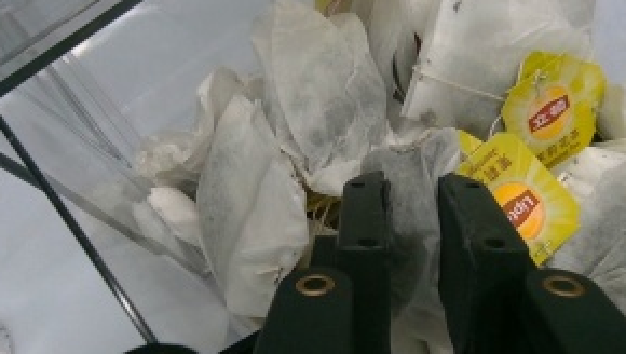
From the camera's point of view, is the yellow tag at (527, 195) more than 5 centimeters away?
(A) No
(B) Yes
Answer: (B)
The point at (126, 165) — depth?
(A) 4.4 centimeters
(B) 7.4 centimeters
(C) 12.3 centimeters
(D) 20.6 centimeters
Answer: (D)
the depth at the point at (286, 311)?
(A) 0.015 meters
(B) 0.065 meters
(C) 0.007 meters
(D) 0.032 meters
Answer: (B)
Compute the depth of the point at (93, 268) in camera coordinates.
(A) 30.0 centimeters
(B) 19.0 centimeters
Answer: (B)
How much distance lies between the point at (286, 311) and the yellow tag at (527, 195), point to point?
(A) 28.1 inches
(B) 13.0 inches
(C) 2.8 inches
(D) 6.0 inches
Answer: (C)
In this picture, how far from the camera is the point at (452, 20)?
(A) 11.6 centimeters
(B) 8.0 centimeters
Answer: (A)
